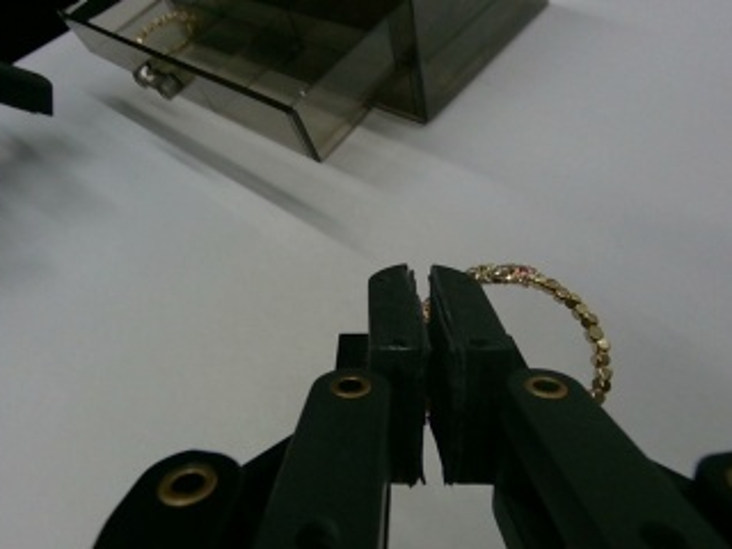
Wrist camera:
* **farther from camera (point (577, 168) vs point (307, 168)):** point (307, 168)
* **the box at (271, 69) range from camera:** 32cm
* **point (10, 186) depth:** 32cm
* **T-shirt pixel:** not visible
